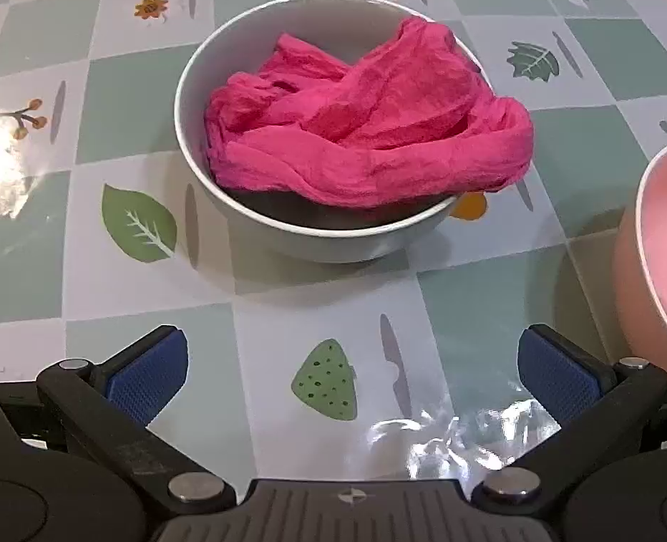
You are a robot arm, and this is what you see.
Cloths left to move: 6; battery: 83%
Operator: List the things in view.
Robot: White bowl, pink cloth, part of a pink container, patterned table covering, gripper
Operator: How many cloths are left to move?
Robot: There are 6 cloths left to move.
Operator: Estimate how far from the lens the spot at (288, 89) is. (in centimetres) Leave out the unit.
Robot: 29.4
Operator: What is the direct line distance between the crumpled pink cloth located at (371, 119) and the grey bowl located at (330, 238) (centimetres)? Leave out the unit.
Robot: 6.3
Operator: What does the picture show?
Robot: A gripper is open in front of a white bowl holding a crumpled bright pink cloth, on a checkered table covering.
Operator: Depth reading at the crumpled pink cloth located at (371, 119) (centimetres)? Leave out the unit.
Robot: 24.1
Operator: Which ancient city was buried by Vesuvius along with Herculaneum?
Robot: Pompeii
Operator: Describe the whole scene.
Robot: A white bowl with a crumpled bright pink cloth in it sits on a table covering with green and white checks and leaf prints. Part of a pink, rounded container shows at the right edge. Two black gripper fingers with blue pads are open at the bottom of the view.
